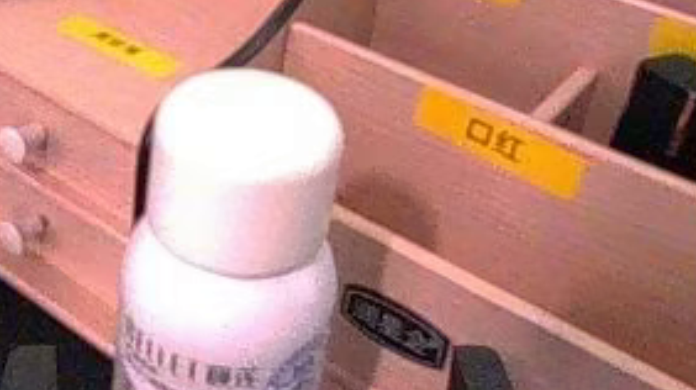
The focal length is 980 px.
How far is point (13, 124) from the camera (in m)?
0.331
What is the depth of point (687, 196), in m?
0.249
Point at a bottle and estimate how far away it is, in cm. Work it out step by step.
Location: (228, 275)
Edge pixels: (120, 328), (324, 344)
Size in pixels = sqrt((324 - 120)**2 + (344 - 328)**2) = 205 px
Actual size ~ 4.0 cm
Distance from the camera = focal length * actual size / size in pixels = 980 * 4.0 / 205 = 19.1 cm
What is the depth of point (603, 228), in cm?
26.6
